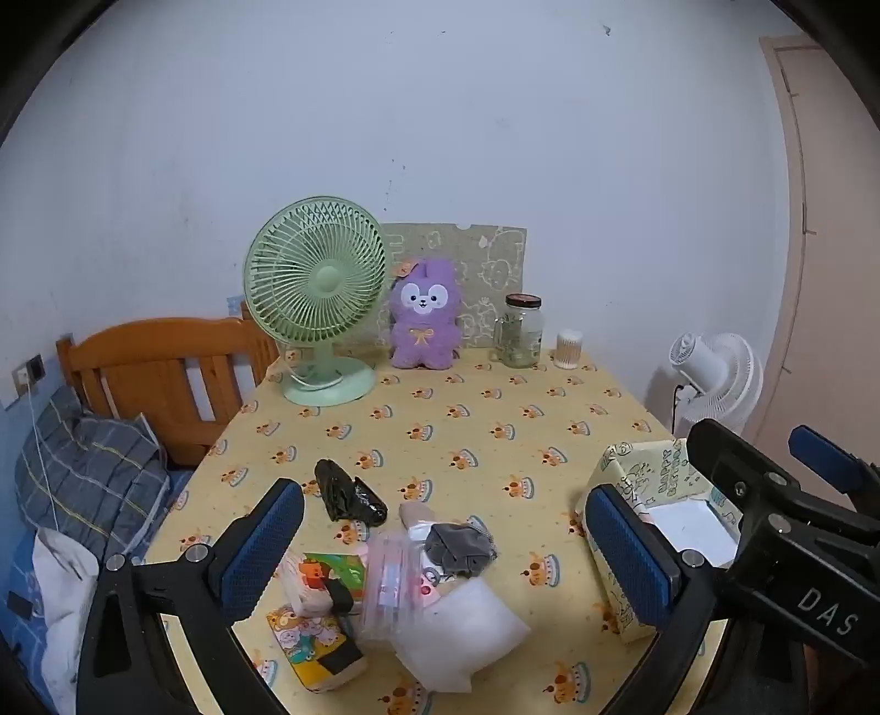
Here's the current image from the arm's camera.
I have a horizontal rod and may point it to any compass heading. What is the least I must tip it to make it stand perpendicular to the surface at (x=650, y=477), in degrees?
Approx. 6°
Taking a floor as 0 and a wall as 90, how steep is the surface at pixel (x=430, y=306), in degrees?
Approx. 53°
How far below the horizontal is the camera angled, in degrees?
Approx. 20°
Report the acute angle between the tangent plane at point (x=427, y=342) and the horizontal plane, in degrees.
Approx. 79°
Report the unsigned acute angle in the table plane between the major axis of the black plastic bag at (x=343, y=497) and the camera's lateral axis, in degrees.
Approx. 38°
